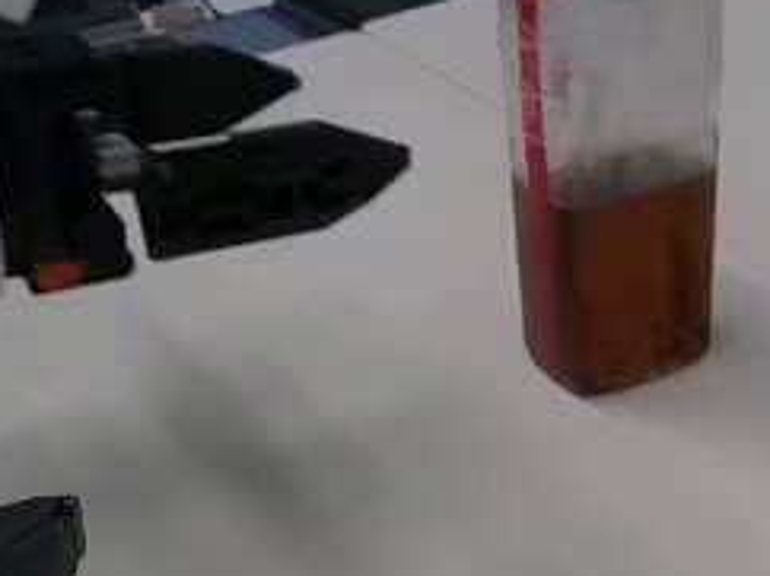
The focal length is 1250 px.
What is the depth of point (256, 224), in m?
0.315
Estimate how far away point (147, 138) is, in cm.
32.2
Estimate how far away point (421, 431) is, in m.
0.384
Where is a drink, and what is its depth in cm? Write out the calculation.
Position in the image: (618, 303)
Edge pixels: (523, 282), (710, 267)
Size in pixels = √((710 − 523)² + (282 − 267)²) = 188 px
Real size ≈ 5.6 cm
Depth = focal length × real size ÷ size in pixels = 1250 × 5.6 ÷ 188 = 37.2 cm
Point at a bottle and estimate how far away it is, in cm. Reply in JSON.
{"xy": [609, 17], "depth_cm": 31.5}
